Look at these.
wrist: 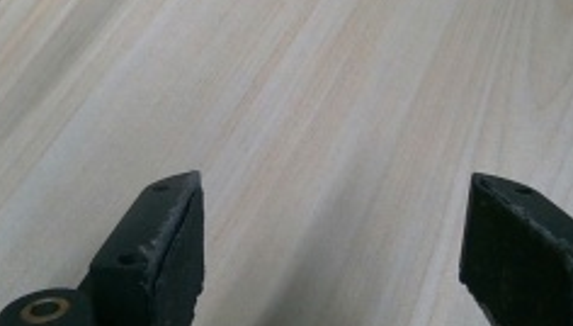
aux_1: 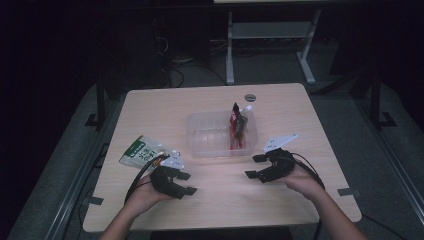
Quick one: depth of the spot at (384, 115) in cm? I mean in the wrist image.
16.1
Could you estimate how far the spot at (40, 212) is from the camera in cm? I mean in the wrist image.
13.3
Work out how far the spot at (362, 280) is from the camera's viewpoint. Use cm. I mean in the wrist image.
13.9
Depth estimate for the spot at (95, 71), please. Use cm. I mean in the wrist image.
15.1
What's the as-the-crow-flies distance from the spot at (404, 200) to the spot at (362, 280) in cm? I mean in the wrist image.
2.7
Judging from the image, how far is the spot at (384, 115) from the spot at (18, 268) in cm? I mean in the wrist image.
10.9
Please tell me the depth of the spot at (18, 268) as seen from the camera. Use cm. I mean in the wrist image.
12.7
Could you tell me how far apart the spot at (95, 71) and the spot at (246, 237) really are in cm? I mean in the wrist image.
6.4
